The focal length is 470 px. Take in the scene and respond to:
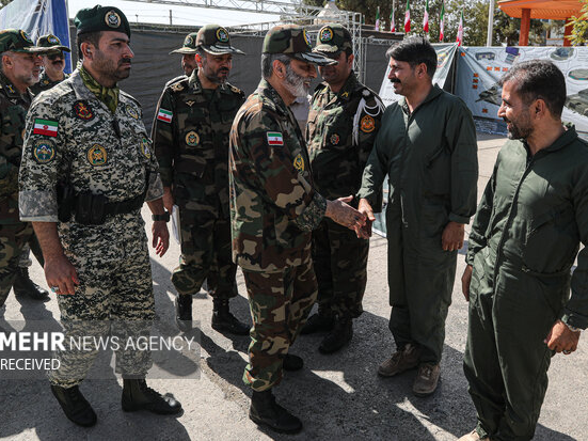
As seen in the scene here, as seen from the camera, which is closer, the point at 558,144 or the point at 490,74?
the point at 558,144

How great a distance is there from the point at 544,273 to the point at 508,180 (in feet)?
1.42

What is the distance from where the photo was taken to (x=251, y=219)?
2.51 metres

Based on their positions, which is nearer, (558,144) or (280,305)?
(558,144)

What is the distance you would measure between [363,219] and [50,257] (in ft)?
5.21

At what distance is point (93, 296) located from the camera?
2486mm

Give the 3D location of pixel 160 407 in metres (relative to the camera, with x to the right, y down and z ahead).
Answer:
(-0.77, 1.08, 2.73)

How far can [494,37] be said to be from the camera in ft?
105

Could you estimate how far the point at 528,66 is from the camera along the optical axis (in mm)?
1948

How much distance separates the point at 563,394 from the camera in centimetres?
290

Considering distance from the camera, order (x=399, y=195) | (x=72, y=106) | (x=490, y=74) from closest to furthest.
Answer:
(x=72, y=106), (x=399, y=195), (x=490, y=74)

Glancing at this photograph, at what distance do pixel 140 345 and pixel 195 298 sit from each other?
161 cm

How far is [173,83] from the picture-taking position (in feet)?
11.8

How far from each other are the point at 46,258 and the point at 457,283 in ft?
11.8

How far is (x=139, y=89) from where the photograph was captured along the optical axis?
505 inches

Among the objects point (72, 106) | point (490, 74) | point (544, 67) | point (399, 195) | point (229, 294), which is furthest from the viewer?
point (490, 74)

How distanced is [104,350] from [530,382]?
2.79 m

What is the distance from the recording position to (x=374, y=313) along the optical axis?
4.00m

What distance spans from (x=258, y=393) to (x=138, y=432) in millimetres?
687

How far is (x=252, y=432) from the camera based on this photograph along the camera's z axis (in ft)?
8.57

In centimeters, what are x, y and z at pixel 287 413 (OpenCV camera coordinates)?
(-4, 108, 265)

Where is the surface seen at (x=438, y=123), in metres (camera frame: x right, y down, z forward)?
(0.82, -0.56, 2.71)

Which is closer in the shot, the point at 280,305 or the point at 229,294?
the point at 280,305
